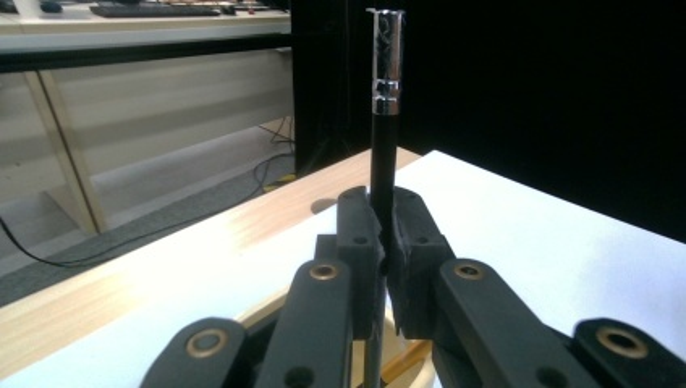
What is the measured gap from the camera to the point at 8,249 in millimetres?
1189

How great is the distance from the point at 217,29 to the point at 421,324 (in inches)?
57.35

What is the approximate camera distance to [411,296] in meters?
0.079

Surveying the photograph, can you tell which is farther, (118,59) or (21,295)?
(21,295)

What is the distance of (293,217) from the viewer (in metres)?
0.448

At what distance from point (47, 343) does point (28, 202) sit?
1430 millimetres

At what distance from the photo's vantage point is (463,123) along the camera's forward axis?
1.118m

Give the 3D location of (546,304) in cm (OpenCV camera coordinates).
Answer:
(19.3, 10.6, 33.3)

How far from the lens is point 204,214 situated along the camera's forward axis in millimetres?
1527

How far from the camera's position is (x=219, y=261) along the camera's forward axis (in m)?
0.370

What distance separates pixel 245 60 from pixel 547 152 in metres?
1.204

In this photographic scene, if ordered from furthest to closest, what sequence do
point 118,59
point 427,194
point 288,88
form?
point 288,88 > point 118,59 > point 427,194

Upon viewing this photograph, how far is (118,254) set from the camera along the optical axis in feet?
4.112

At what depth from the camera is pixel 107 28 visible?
3.451 ft

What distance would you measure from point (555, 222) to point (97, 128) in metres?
1.328

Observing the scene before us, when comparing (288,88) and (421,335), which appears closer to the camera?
(421,335)

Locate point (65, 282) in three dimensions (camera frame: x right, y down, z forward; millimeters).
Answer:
(-265, 84, 331)
